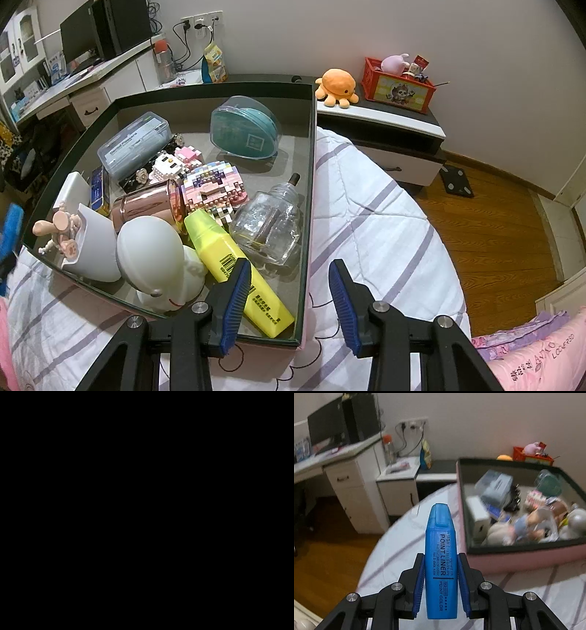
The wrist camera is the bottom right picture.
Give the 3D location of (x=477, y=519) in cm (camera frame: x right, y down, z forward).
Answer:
(4.8, 1.0, 18.8)

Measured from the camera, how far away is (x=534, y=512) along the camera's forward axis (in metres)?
0.152

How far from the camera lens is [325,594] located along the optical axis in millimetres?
731

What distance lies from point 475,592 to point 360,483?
98.4 centimetres

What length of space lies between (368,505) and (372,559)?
2.972ft

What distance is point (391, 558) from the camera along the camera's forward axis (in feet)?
0.630

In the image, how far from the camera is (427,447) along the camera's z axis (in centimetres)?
111.1

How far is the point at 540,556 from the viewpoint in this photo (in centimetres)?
14.4

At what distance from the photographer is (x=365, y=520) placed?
43.01 inches

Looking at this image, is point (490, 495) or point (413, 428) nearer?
point (490, 495)

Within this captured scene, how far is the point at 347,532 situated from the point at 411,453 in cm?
94.6

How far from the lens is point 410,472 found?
1049mm

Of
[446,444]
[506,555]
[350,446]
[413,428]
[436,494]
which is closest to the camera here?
[506,555]

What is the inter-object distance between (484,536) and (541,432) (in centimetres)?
137.9

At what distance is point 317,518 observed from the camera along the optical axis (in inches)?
56.08

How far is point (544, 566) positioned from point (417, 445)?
1.266m

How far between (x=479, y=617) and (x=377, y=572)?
156mm

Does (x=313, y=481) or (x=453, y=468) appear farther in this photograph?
(x=313, y=481)

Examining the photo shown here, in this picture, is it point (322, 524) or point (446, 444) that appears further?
point (322, 524)

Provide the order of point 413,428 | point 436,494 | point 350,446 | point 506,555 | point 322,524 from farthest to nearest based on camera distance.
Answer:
point 322,524, point 413,428, point 350,446, point 436,494, point 506,555

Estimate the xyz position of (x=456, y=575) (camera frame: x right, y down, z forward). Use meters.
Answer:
(0.011, 0.046, 0.101)

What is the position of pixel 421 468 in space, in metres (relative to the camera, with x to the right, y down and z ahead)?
(-0.145, -0.341, 1.144)

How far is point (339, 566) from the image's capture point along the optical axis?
3.087ft
